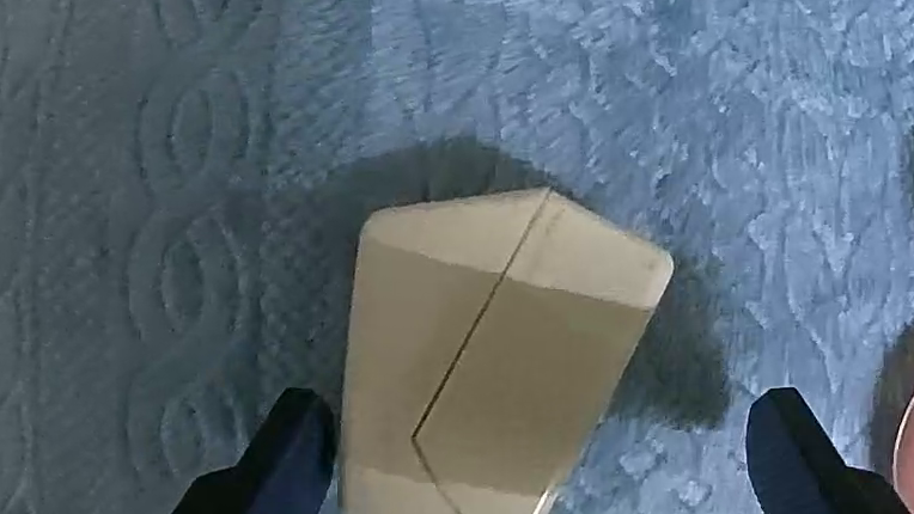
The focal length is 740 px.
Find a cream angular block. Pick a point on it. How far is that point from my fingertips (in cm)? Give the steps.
Where the fingertips would meet: pixel (531, 402), depth ~ 13.1 cm
Cream angular block: pixel (501, 316), depth ~ 10.5 cm
Forward = object depth - fingertip depth = 10.5 - 13.1 = -2.6 cm
Right of the fingertips ~ -0.4 cm
Down from the fingertips ~ -2.0 cm
Distance = sqrt(forward**2 + right**2 + down**2) = sqrt((-2.6)**2 + (-0.4)**2 + (-2.0)**2) = 3.3 cm
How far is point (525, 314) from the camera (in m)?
0.105
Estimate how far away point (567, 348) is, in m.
0.105
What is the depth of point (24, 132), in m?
0.123
